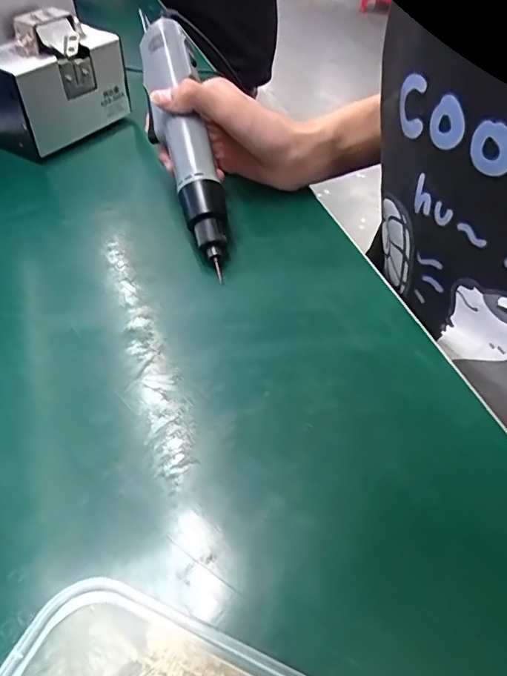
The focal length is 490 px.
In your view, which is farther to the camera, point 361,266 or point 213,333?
point 361,266

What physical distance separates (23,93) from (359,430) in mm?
419

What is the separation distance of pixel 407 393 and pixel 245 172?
274 mm

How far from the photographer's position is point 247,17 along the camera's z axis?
115.1 centimetres

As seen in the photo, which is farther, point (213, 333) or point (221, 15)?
point (221, 15)

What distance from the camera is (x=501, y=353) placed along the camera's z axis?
0.933ft

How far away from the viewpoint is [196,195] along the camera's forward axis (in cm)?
36.0

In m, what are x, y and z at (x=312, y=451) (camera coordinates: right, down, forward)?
(0.031, 0.059, 0.258)

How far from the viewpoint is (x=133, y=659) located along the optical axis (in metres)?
0.195

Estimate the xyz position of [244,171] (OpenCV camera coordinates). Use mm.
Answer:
(-8, -155, 460)

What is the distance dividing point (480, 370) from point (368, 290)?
3.60 inches

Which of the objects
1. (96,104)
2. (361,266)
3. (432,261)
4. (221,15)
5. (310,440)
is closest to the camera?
(310,440)

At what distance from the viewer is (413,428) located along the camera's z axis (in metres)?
0.272

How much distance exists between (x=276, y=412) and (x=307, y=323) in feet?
0.251

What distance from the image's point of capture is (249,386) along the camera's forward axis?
288 millimetres

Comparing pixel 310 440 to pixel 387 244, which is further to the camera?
pixel 387 244

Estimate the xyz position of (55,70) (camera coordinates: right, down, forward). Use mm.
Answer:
(-187, -252, 467)

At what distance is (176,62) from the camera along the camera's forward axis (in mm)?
407

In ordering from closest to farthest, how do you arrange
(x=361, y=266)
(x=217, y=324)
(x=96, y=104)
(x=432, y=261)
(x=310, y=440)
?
(x=310, y=440), (x=432, y=261), (x=217, y=324), (x=361, y=266), (x=96, y=104)

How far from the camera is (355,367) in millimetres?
298

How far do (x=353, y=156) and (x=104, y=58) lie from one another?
282 millimetres

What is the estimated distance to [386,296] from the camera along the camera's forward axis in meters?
0.343

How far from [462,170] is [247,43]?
3.640 feet
